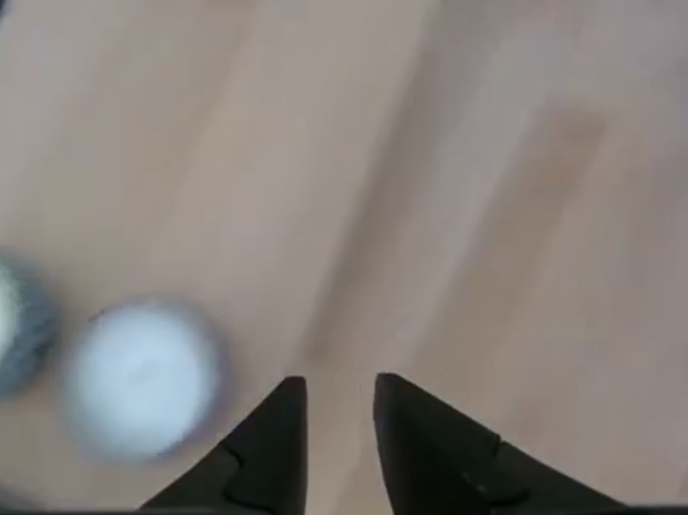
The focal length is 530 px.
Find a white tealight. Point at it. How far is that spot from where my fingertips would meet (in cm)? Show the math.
Where the fingertips would meet: at (336, 393), depth ≈ 11.0 cm
White tealight: at (145, 376), depth ≈ 19.2 cm
Forward = object depth - fingertip depth = 19.2 - 11.0 = 8.2 cm
Right of the fingertips ≈ -6.1 cm
Down from the fingertips ≈ 0.8 cm
Total distance = √(forward² + right² + down²) = √(8.2² + (-6.1)² + 0.8²) = 10.3 cm
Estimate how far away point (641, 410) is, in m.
0.341
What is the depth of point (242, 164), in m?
0.233
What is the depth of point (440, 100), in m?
0.383
